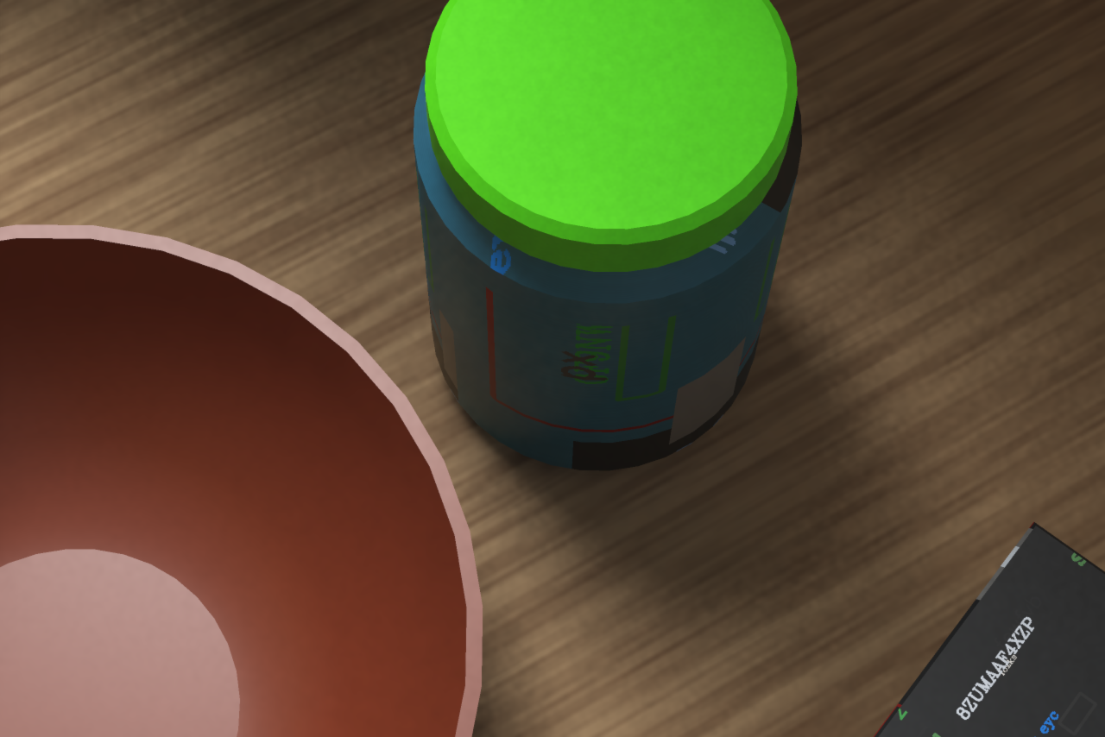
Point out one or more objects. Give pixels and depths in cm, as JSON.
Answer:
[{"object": "jar", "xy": [603, 215], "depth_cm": 38.7}]

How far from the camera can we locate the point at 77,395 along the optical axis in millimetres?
472

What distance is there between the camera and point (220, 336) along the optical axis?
1.502 feet

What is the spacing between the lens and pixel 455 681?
0.419 metres

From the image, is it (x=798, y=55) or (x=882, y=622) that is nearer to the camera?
(x=882, y=622)

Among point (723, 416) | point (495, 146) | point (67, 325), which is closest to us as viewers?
point (495, 146)

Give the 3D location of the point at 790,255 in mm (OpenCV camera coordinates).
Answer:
(54, -26, 509)

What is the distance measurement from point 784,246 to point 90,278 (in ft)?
0.514

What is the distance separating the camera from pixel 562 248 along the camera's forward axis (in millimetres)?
391

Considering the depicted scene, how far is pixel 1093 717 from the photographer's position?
42.9cm

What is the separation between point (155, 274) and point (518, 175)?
98mm

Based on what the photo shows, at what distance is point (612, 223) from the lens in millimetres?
386

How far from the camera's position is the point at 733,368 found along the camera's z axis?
46.3 cm

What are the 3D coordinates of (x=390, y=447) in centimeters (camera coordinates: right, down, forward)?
(-3.2, 1.6, 44.1)

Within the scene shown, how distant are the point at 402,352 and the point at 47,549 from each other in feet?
0.289

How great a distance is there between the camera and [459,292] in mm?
429

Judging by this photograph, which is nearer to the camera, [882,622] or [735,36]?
[735,36]
